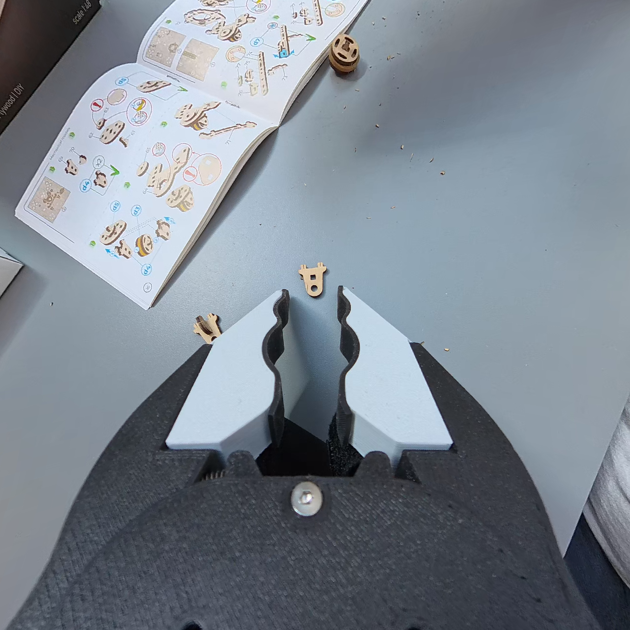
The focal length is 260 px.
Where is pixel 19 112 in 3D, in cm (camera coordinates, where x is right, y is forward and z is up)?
(-24.4, 21.8, 16.7)

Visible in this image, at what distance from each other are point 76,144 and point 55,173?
0.087 feet

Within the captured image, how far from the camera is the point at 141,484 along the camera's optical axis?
0.06 m

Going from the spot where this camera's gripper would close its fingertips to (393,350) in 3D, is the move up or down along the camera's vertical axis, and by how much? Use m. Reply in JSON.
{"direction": "down", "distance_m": 0.027}

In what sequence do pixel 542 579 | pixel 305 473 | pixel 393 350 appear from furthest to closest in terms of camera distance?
pixel 305 473 > pixel 393 350 > pixel 542 579

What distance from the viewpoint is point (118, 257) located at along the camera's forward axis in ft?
0.58

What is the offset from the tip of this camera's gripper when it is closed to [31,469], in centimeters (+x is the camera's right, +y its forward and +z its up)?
(-16.7, 0.4, -10.6)

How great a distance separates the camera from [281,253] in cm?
16.5

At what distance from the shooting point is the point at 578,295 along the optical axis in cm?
13.9

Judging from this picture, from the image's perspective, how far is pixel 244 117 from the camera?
0.18 metres

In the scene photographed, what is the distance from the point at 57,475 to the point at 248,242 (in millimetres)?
177

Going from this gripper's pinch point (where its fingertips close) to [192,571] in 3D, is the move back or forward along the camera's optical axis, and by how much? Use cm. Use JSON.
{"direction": "back", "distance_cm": 11.1}

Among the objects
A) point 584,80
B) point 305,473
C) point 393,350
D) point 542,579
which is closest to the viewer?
point 542,579

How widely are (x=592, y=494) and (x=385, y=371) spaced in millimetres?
241

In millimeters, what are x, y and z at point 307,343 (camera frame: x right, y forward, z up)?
(-4, 152, -16)

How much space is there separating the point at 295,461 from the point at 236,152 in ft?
0.62

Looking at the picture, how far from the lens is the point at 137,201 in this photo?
0.588 ft

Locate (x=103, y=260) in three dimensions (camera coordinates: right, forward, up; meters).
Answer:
(-0.143, 0.178, 0.037)

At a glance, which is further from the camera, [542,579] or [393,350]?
[393,350]

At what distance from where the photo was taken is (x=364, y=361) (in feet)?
0.28

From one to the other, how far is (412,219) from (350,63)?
0.388ft

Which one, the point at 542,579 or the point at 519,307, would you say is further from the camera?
the point at 519,307

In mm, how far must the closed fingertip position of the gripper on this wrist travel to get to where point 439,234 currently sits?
80

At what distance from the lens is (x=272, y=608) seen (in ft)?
0.13

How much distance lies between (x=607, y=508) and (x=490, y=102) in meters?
0.28

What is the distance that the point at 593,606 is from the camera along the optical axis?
0.21 metres

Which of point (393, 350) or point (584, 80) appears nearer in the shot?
point (393, 350)
